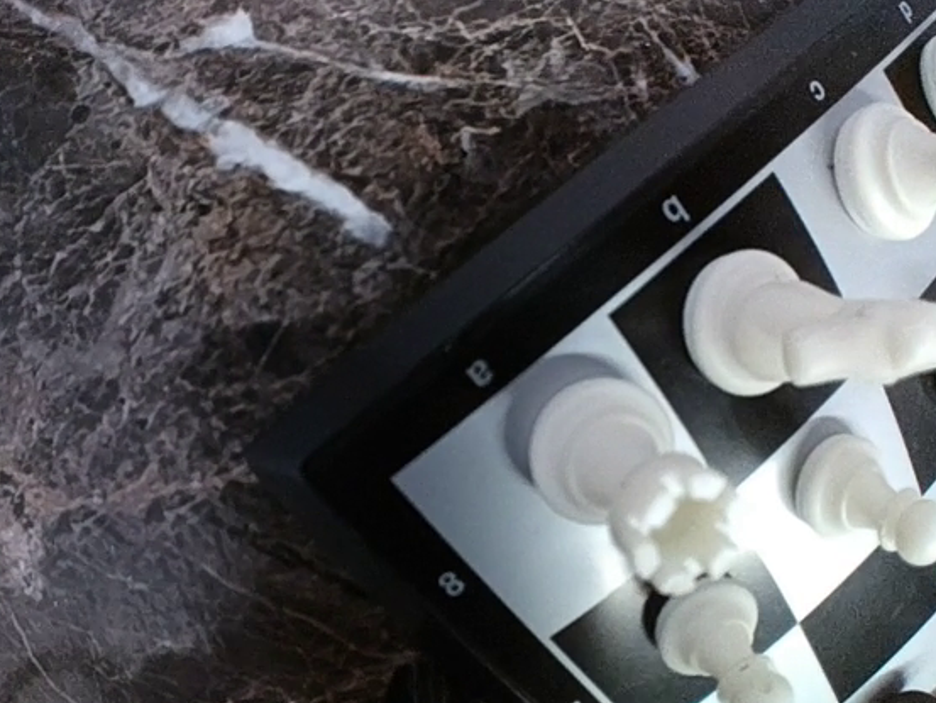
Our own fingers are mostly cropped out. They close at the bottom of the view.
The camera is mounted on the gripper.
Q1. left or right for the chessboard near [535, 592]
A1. Right.

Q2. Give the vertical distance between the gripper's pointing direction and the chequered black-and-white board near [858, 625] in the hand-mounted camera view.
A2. Up by 0.016 m.

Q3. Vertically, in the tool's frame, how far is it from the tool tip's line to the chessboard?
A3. Up by 0.030 m.

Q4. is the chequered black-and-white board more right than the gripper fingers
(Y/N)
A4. Y.

